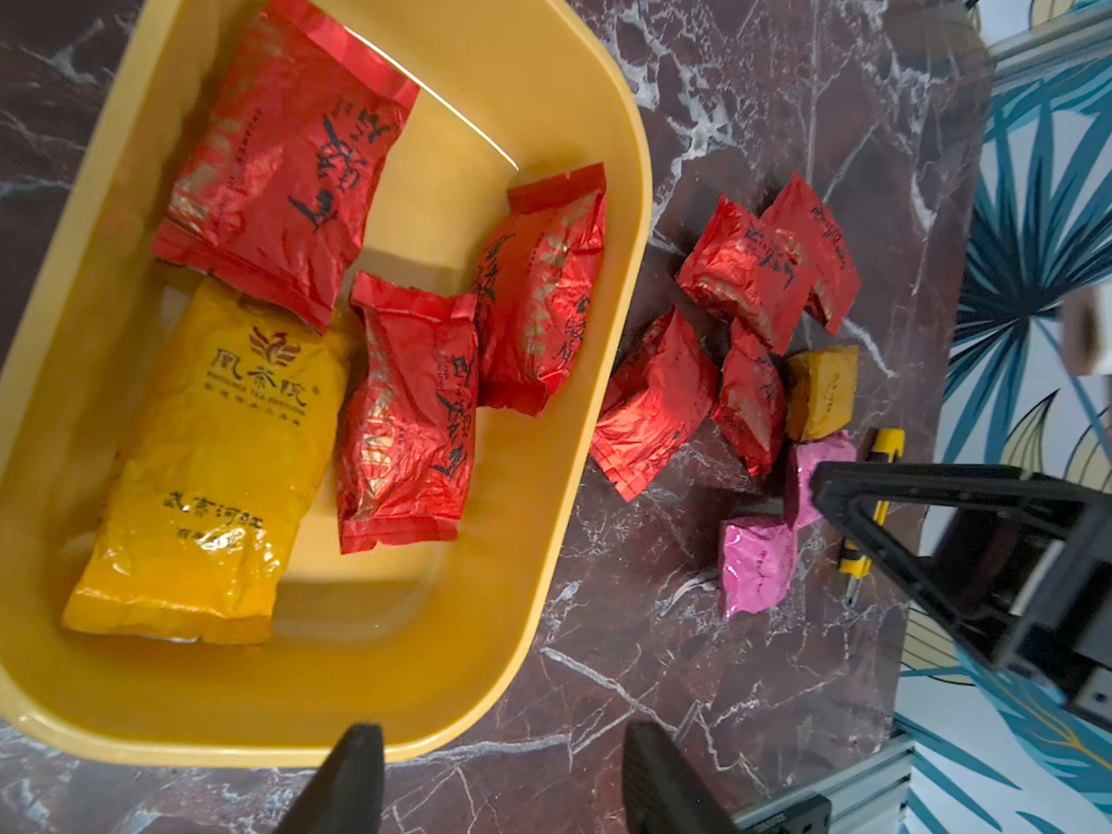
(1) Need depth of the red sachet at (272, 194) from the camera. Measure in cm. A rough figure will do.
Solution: Approx. 16 centimeters.
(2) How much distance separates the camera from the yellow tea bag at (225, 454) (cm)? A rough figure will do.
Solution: Approx. 16 centimeters.
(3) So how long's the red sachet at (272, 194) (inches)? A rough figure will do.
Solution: Approx. 4 inches.
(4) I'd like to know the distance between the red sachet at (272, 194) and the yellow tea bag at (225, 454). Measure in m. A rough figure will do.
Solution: Approx. 0.08 meters.
